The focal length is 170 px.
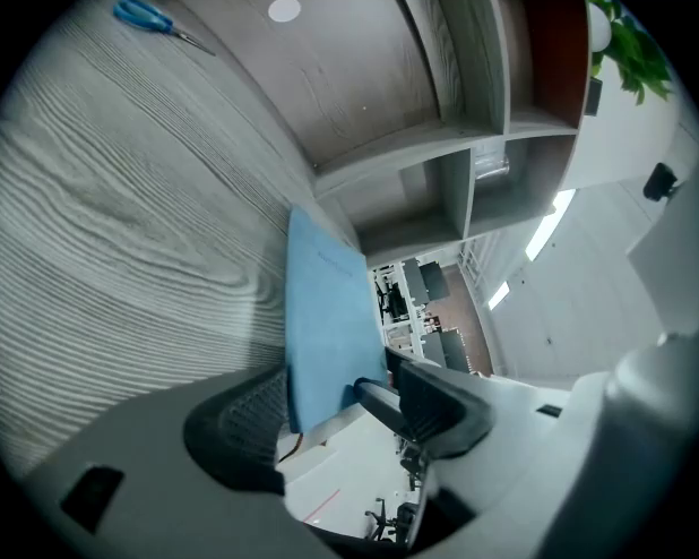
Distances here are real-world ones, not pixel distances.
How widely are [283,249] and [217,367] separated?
0.370 ft

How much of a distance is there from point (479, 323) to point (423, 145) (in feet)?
18.428

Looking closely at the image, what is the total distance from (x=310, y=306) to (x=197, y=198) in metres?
0.116

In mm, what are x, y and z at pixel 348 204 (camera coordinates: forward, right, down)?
(432, -1, -201)

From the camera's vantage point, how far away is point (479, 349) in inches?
154.60

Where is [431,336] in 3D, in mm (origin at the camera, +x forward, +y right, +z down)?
(2079, 1094, 759)

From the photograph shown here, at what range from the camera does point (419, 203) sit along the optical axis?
439 millimetres

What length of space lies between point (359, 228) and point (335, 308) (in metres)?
0.398

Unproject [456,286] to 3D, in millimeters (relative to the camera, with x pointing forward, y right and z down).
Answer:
(4922, 3405, 225)

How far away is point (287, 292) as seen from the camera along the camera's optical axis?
13.6 cm

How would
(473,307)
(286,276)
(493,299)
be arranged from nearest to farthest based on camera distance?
(286,276)
(493,299)
(473,307)

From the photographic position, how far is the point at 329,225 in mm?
305

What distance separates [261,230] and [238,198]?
3.4 centimetres

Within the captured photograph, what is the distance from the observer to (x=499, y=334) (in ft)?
12.147

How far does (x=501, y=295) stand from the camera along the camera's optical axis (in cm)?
278.6

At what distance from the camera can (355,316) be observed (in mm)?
175

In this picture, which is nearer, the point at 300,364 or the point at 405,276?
the point at 300,364

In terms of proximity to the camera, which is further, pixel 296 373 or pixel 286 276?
pixel 286 276

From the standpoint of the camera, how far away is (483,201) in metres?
0.395

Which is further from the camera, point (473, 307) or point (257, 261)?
point (473, 307)

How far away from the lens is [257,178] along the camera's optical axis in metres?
0.147

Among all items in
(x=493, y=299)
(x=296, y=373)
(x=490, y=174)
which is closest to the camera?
(x=296, y=373)

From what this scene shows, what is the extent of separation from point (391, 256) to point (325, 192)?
263 mm
